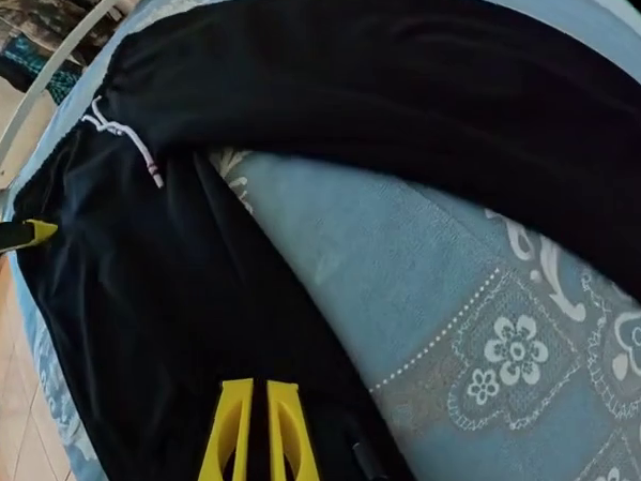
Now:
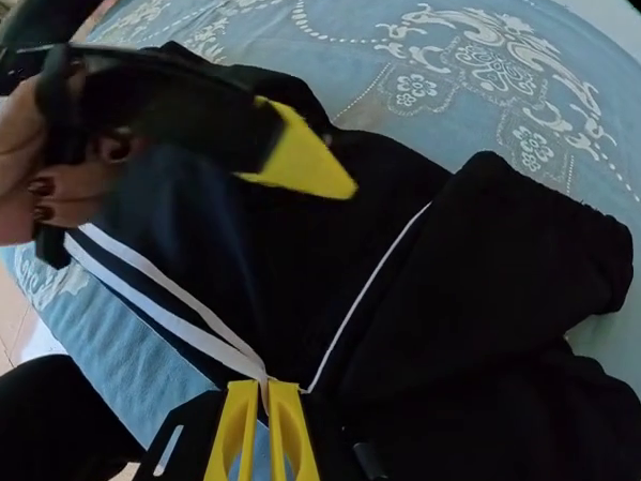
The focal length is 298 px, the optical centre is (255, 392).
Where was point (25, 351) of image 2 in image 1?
hidden
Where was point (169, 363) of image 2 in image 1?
out of view
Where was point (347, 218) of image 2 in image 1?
out of view
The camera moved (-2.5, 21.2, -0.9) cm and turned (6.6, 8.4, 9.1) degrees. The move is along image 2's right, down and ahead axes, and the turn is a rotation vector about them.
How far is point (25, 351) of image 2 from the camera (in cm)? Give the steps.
In image 1: hidden, so can't triangulate
Depth by eye ≈ 114.4 cm
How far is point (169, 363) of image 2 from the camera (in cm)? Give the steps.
In image 1: out of view, so can't triangulate
Depth by eye ≈ 19.4 cm
